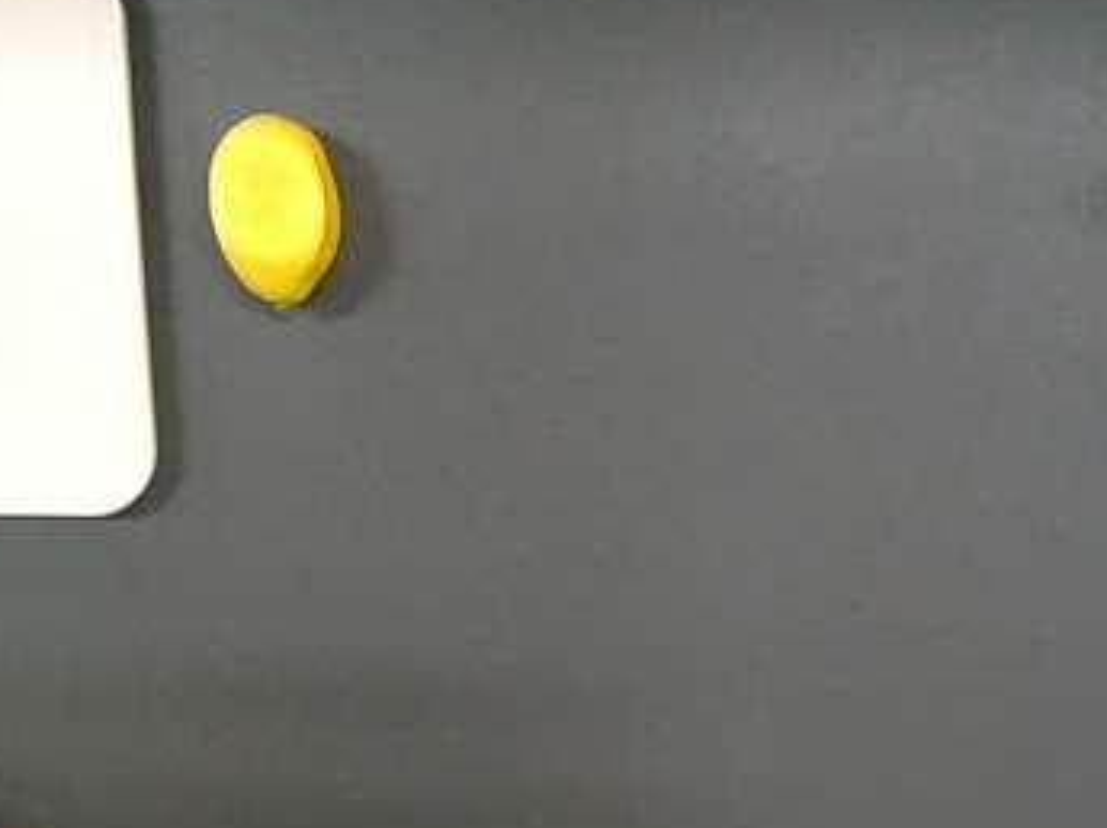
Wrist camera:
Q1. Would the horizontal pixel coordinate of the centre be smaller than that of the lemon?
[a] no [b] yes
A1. [a] no

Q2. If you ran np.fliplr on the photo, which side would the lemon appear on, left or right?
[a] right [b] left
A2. [a] right

